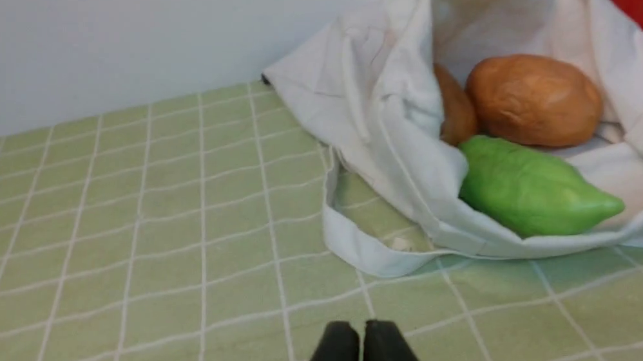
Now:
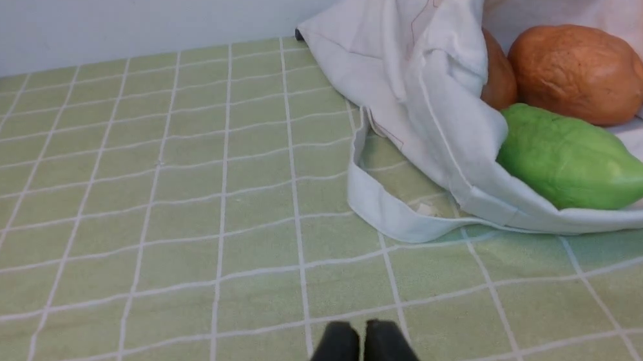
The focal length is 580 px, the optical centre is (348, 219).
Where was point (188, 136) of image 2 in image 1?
[165, 188]
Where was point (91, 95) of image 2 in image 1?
[67, 153]
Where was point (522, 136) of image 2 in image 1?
[483, 168]
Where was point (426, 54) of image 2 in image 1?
[383, 99]
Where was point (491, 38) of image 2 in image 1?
[446, 74]
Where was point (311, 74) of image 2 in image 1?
[282, 117]
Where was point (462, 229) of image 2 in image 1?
[437, 260]
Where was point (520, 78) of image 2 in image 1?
[479, 109]
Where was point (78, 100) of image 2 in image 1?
[55, 160]
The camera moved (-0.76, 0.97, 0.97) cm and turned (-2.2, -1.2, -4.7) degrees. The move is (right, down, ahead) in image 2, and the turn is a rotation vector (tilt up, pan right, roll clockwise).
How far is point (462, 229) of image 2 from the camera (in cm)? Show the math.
Same point in image 1: (437, 260)
Lens distortion: small
With the camera's turn undone = (437, 260) rotated by (2.2, 1.2, 4.7) degrees = (446, 245)
Parallax in x = 446 − 462 = -16 px
Pixels from centre = 446 − 348 = 98 px
Depth = (focal length × move right − pixels from centre × move ahead) ÷ parallax = (580 × (-0.76) − 98 × 0.97) ÷ (-16) = (-440.8 − 95.06) ÷ (-16) = -535.86 ÷ (-16) = 33.5 cm
